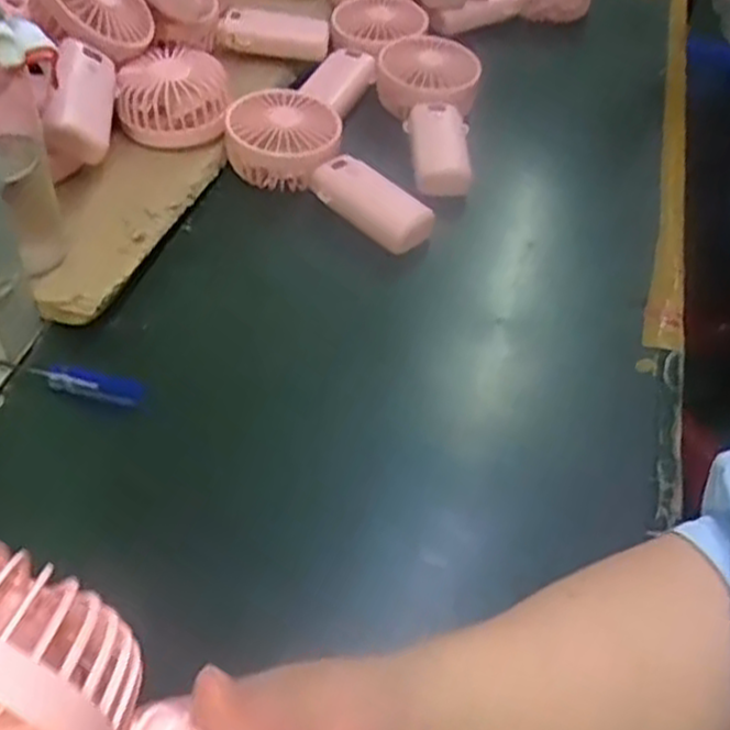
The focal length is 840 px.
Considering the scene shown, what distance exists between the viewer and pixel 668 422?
0.508m

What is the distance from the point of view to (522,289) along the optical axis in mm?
563

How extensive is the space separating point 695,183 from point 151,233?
804 millimetres

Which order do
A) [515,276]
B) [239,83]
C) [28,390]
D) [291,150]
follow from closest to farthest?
[28,390] → [515,276] → [291,150] → [239,83]

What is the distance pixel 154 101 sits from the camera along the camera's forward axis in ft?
2.050

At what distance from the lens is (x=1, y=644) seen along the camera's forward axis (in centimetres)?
21.2

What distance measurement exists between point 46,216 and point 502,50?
565 mm

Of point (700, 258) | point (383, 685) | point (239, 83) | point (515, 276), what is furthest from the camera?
point (700, 258)

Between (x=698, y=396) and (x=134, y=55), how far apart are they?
974 millimetres

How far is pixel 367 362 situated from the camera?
21.17 inches

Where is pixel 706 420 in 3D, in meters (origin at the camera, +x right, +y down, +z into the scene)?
(0.529, 0.086, 1.291)

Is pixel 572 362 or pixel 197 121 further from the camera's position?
pixel 197 121

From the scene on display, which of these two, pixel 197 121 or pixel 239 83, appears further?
pixel 239 83

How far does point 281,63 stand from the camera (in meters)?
0.742

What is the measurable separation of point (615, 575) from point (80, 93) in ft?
1.545

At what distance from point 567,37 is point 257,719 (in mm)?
793

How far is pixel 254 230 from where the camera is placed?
604mm

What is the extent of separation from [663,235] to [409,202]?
0.185 m

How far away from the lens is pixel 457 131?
0.678 m

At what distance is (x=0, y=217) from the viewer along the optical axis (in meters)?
0.460

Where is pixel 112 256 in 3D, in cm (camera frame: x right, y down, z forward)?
(-16.6, -7.1, 55.9)

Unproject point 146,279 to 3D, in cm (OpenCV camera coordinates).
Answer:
(-14.6, -5.7, 56.9)

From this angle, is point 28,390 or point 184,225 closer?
point 28,390
